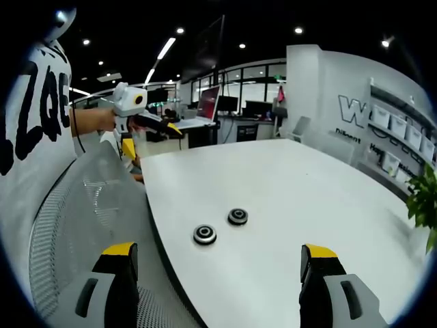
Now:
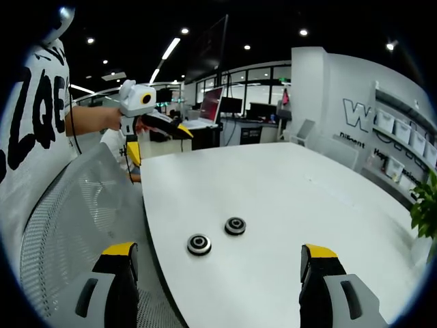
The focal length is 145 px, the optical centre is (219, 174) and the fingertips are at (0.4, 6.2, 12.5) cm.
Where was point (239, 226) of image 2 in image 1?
[241, 216]
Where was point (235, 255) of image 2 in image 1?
[239, 244]
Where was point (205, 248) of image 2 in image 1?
[211, 237]
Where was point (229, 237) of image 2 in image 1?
[232, 227]
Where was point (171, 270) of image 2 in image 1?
[179, 259]
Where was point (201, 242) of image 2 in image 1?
[207, 232]
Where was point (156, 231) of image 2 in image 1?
[162, 224]
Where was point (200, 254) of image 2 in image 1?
[206, 243]
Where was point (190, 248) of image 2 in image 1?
[196, 238]
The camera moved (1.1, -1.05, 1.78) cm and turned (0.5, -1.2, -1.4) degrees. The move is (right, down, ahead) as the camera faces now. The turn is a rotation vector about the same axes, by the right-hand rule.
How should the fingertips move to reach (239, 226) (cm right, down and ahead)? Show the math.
Match in image 1: (241, 216)
Lens distortion: small
Corrected for the turn = (241, 216) rotated by (-0.5, 1.2, 1.4) degrees = (243, 218)
Parallax in y = 218 - 226 = -8 px, too small to triangulate
Depth by eye ≈ 27.6 cm
Right of the camera ≈ 3.9 cm
Down from the camera ≈ 10.4 cm
Offset = (right, down, depth) - fingertips = (3.9, 10.4, 27.6) - (0.4, 6.2, 12.5) = (3.5, 4.2, 15.1) cm
If I closed now, would that point be between the fingertips? no
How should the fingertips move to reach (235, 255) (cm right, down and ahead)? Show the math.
Match in image 1: (239, 244)
Lens distortion: too large to triangulate
Depth by eye ≈ 23.2 cm
Right of the camera ≈ 2.8 cm
Down from the camera ≈ 14.7 cm
Offset = (right, down, depth) - fingertips = (2.8, 14.7, 23.2) - (0.4, 6.2, 12.5) = (2.4, 8.5, 10.7) cm
If I closed now, would that point be between the fingertips? no
